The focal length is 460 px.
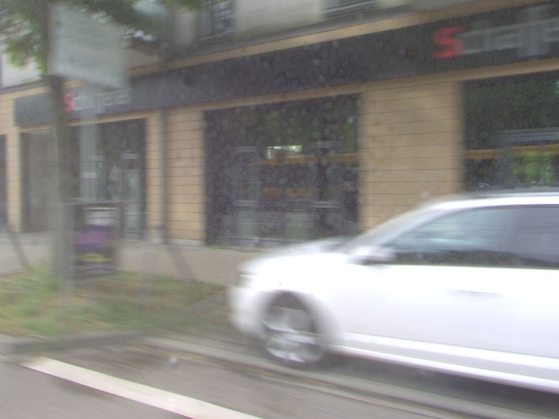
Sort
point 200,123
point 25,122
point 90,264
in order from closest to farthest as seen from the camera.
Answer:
point 90,264, point 200,123, point 25,122

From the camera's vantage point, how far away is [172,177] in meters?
10.7

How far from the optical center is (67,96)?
235 inches

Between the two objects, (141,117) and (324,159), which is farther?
(324,159)

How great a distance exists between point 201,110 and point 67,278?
5320 millimetres

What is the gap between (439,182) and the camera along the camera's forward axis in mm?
8017

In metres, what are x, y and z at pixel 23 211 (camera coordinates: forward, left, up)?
(13.51, 7.87, -0.05)

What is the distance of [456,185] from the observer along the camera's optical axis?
793 centimetres

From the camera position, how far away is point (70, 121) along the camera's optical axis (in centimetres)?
598

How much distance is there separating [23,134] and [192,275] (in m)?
9.59

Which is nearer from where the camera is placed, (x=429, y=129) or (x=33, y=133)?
(x=429, y=129)

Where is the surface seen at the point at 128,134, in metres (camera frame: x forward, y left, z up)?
(14.80, 5.00, 2.37)

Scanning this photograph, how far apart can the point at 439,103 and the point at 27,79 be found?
641cm

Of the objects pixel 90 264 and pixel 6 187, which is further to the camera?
pixel 6 187

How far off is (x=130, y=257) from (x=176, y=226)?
79.7 inches

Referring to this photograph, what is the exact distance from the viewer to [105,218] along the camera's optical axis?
5224 mm

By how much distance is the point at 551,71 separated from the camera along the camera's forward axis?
727 centimetres

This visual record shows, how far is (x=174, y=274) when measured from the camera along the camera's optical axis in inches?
277

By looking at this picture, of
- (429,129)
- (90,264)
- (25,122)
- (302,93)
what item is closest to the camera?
(90,264)

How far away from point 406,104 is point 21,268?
24.0 ft

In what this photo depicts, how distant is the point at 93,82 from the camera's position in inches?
204

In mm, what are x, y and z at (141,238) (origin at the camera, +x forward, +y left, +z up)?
(11727, 3593, -718)

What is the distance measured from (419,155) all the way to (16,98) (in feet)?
38.2
